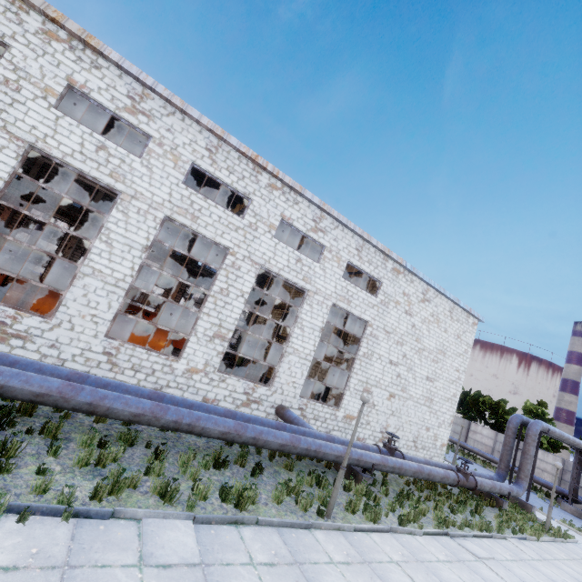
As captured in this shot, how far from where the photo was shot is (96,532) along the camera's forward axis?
4.70 meters

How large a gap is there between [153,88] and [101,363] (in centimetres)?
1043

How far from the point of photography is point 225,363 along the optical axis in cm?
2841

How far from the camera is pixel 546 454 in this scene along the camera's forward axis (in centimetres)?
2870

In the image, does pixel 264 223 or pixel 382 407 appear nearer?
pixel 264 223

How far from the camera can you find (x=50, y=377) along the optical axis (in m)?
6.57

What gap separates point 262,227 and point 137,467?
394 inches

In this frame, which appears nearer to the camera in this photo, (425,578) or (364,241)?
(425,578)

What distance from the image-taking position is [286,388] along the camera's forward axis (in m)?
14.2

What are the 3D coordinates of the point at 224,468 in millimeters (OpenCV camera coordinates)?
(-1918, 5102, 8352)

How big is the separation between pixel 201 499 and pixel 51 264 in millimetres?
26095

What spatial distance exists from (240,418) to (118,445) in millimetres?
3478

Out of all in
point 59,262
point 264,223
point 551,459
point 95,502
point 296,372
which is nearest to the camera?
point 95,502

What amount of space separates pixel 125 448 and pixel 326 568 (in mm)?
5270

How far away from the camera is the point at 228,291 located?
12789mm

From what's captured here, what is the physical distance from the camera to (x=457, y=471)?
14.2 m

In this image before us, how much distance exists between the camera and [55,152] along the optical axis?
9859 millimetres

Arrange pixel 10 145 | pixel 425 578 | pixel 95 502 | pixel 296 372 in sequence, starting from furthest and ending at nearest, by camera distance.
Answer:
pixel 296 372 > pixel 10 145 > pixel 425 578 > pixel 95 502

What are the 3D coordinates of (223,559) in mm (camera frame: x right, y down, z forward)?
(-1197, 4747, 5141)

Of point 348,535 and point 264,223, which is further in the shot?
point 264,223

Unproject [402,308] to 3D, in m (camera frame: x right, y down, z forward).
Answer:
(6.93, 1.10, 18.11)

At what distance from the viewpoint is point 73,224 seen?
24.2 metres

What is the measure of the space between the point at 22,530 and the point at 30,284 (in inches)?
429
